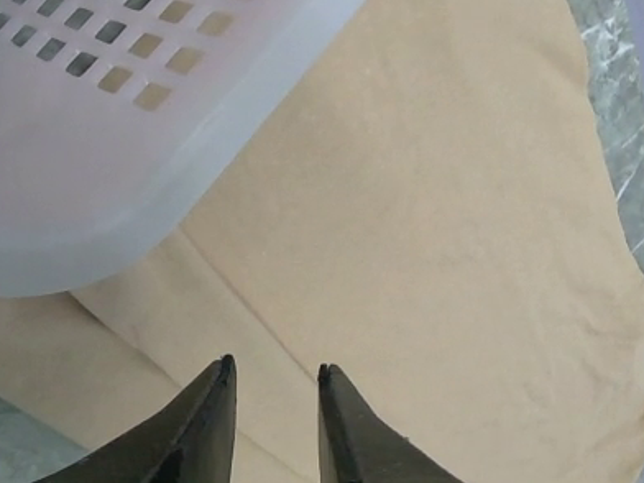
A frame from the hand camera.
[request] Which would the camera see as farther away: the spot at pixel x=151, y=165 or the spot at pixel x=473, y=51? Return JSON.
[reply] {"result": "spot at pixel x=473, y=51"}
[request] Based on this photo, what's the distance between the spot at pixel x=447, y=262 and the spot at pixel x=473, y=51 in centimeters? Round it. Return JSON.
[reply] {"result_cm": 11}
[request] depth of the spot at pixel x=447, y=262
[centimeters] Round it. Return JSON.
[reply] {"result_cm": 36}
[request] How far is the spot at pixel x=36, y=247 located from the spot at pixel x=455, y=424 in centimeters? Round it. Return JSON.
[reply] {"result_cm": 36}
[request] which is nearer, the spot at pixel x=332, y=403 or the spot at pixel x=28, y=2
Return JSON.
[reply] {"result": "spot at pixel x=332, y=403"}
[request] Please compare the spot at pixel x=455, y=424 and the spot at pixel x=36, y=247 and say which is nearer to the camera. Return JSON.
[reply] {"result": "spot at pixel x=36, y=247"}
